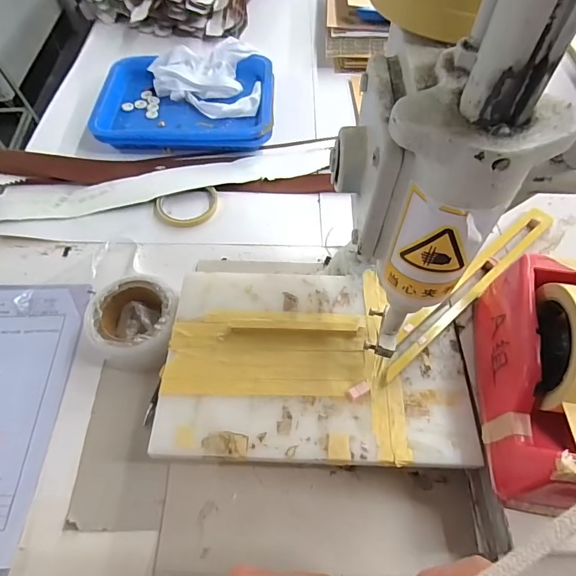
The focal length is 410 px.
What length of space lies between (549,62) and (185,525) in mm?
433

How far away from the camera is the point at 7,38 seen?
5.008 ft

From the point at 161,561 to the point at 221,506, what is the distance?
67 millimetres

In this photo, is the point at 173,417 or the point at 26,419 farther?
the point at 26,419

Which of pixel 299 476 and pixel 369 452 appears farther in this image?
pixel 299 476

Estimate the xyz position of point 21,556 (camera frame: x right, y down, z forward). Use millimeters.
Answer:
(-238, 240, 369)

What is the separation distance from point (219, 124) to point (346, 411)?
49.9 centimetres

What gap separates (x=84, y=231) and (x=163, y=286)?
7.14 inches

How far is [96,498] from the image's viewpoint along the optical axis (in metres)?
0.40

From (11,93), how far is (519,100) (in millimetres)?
1913

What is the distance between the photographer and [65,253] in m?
0.55

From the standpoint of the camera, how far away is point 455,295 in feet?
1.49

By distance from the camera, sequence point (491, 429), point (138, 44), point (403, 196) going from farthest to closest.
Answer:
1. point (138, 44)
2. point (491, 429)
3. point (403, 196)

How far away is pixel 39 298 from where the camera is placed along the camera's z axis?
0.52 metres

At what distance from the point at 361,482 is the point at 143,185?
0.49 meters

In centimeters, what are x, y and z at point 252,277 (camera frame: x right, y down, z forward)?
(-4.1, -1.2, 47.0)

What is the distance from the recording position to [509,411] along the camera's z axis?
34.2cm

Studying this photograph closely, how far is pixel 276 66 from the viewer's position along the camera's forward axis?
792 mm

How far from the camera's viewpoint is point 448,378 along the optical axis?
1.332 feet

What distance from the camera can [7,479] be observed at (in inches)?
16.01

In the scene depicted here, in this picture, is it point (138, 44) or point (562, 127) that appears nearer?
point (562, 127)

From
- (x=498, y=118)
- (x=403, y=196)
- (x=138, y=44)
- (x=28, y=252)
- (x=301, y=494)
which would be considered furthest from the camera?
(x=138, y=44)

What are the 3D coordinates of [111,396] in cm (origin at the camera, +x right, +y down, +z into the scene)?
(-19.3, 11.8, 45.0)
